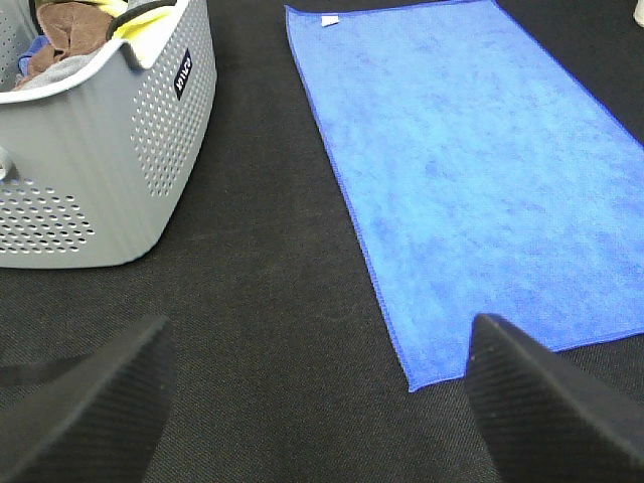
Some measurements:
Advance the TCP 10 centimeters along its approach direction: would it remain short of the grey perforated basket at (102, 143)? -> yes
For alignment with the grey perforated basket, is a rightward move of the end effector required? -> no
